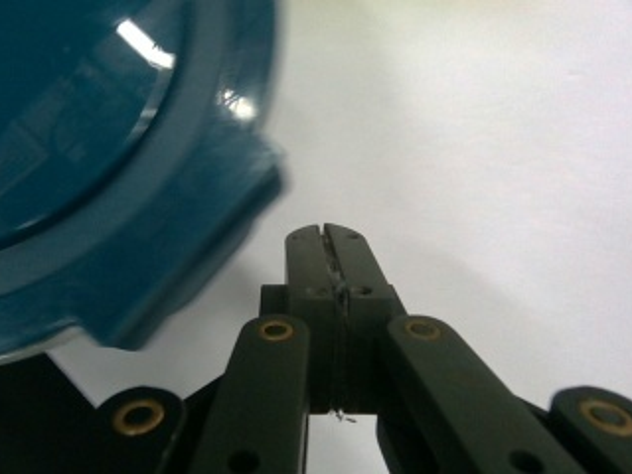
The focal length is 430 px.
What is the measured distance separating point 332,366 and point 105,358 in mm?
98

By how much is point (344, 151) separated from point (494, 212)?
5.9cm

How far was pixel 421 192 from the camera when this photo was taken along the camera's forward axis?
0.161 metres

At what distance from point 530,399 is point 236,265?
11.1 centimetres

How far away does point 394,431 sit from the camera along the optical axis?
2.81 inches

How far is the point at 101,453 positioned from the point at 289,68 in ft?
0.494

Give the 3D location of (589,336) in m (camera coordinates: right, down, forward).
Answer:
(0.095, 0.035, 0.156)

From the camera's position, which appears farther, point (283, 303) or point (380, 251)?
point (380, 251)

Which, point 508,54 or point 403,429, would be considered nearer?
point 403,429

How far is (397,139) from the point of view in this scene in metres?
0.164

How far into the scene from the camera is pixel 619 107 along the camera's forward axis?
17.5cm

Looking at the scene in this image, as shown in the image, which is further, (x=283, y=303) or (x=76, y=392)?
(x=76, y=392)

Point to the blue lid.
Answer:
(184, 247)

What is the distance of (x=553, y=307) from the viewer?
157 mm

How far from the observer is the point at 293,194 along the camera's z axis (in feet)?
0.514

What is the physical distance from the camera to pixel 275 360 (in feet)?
0.212

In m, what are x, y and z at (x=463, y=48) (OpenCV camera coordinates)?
(0.058, -0.075, 0.174)

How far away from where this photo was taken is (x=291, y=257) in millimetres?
99
